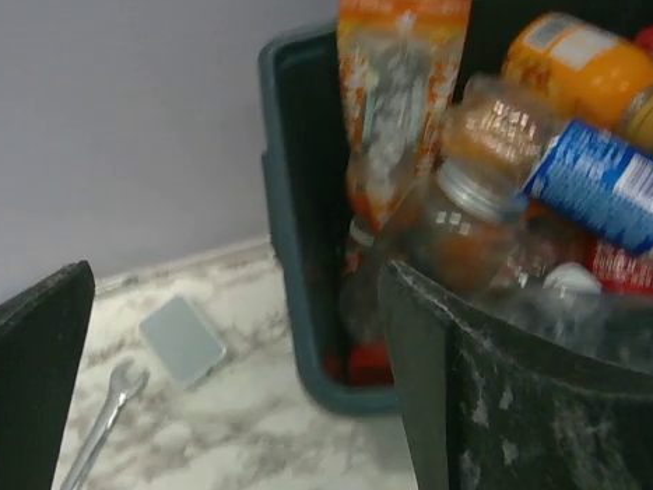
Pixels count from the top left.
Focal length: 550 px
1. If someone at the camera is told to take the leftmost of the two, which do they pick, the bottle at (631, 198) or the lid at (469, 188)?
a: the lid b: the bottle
a
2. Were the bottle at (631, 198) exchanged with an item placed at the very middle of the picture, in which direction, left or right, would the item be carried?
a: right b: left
a
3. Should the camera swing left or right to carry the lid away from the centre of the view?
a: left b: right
a
